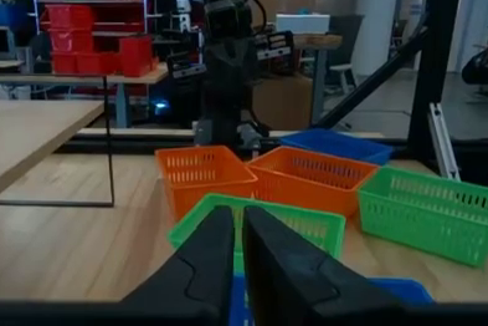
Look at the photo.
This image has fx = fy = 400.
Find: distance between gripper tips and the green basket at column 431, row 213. 0.420 m
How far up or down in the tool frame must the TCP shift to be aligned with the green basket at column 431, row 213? 0.157 m down
